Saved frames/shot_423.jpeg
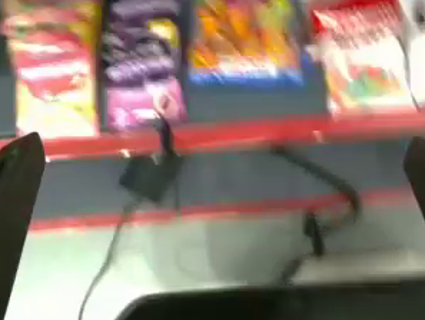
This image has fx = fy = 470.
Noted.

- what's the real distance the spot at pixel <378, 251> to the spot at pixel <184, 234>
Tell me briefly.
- I get 483 millimeters.
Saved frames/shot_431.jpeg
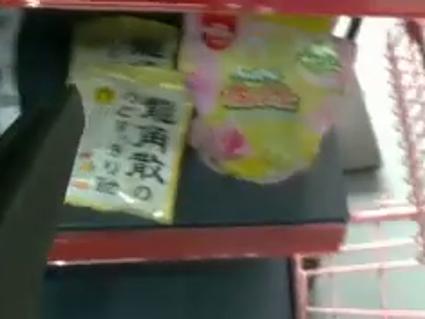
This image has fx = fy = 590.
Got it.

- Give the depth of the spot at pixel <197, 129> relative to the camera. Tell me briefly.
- 670 millimeters, roughly.
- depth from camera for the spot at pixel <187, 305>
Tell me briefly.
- The camera is 1032 millimeters from the spot at pixel <187, 305>.
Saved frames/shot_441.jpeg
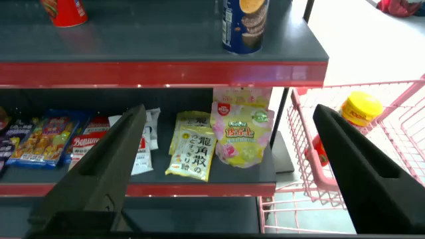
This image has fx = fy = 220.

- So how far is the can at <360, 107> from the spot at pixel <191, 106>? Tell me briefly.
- About 539 millimeters.
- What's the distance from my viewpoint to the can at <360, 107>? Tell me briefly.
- About 431 millimeters from the camera.
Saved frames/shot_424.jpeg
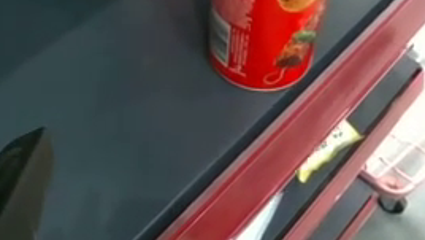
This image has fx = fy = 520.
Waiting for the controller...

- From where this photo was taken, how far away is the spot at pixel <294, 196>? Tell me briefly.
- It's 750 millimeters away.
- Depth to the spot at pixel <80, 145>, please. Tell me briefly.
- I'd estimate 302 millimeters.
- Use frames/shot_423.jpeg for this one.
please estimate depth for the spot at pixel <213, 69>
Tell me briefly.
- It's about 665 millimeters away.
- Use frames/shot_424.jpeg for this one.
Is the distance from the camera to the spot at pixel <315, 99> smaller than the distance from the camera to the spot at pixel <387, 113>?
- yes
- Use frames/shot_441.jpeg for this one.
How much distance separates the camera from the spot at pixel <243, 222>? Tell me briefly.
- Its depth is about 946 millimeters.
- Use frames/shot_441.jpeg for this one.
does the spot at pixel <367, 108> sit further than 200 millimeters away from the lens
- yes
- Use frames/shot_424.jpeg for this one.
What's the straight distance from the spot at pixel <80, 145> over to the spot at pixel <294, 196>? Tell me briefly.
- Looks like 498 millimeters.
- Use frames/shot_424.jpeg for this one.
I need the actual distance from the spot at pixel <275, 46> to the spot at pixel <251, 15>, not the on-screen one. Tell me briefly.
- They're about 24 millimeters apart.
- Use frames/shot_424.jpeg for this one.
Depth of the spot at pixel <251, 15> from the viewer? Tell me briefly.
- Roughly 294 millimeters.
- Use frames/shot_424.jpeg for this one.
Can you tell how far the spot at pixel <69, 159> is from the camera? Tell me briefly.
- I'd say 296 millimeters.
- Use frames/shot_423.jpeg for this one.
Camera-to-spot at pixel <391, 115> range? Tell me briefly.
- 716 millimeters from the camera.
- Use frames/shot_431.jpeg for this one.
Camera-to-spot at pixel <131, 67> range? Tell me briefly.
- 734 millimeters, roughly.
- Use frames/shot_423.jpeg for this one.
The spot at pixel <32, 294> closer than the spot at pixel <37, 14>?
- no
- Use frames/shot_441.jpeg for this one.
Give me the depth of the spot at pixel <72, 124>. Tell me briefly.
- It's roughly 773 millimeters from the lens.
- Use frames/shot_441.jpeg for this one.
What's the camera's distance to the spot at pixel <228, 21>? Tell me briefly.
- About 312 millimeters from the camera.
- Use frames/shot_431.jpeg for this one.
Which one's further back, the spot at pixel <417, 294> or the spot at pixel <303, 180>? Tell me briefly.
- The spot at pixel <417, 294> is further away.
